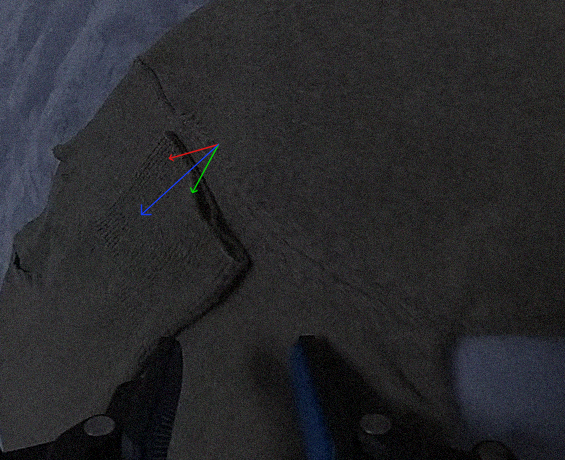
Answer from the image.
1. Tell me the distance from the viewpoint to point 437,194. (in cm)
approx. 10.3 centimetres
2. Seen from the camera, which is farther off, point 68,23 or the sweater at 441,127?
point 68,23
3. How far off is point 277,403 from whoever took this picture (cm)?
approx. 12.5 centimetres
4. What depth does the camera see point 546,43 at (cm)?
approx. 8.7 centimetres
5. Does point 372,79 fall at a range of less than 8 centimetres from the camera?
no
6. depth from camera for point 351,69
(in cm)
approx. 12.2 centimetres
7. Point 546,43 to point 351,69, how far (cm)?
approx. 6.3 centimetres
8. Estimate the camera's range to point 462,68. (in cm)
approx. 10.2 centimetres
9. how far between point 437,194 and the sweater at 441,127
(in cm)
approx. 1.9 centimetres
